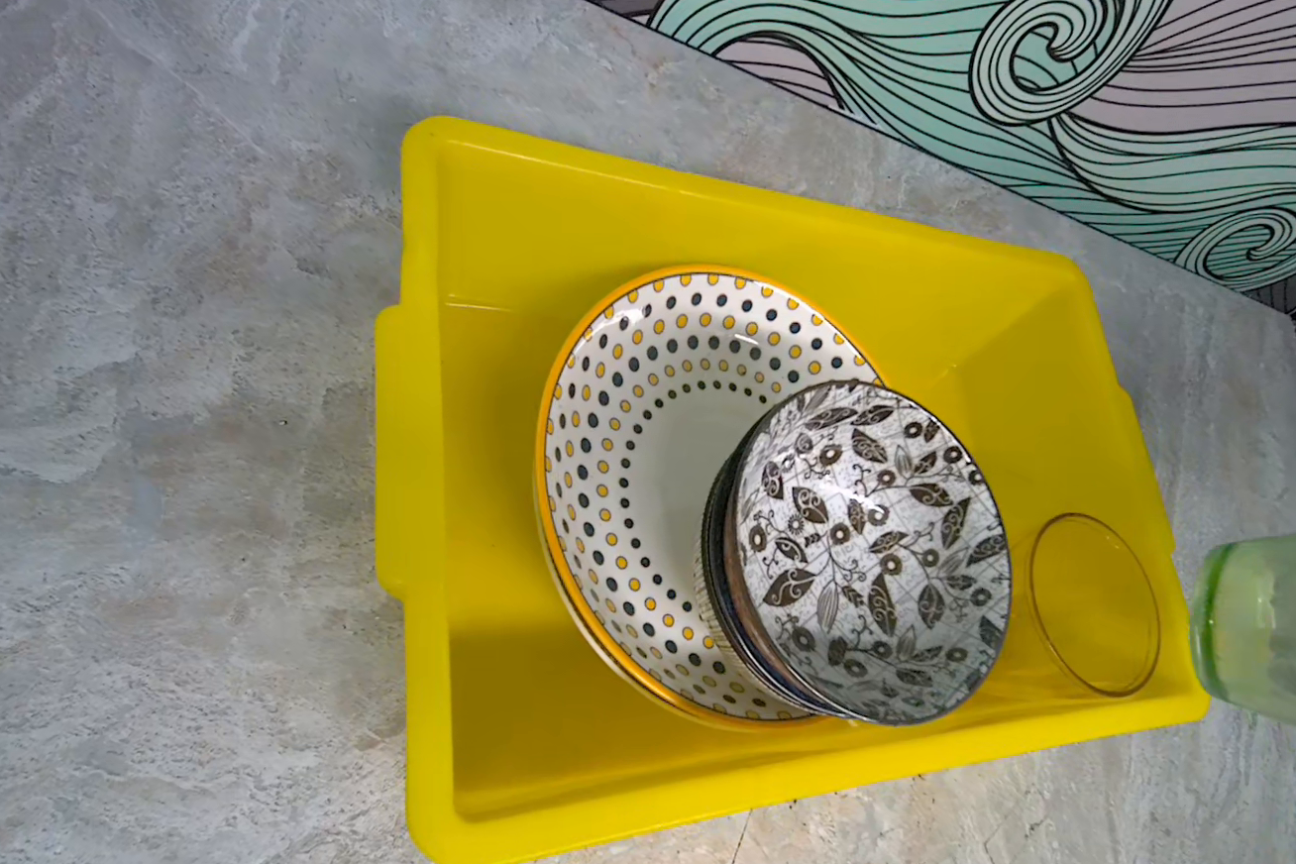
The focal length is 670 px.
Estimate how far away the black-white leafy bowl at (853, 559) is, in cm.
26.0
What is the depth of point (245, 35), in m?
0.331
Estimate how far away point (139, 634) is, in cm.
24.9
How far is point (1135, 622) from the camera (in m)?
0.350
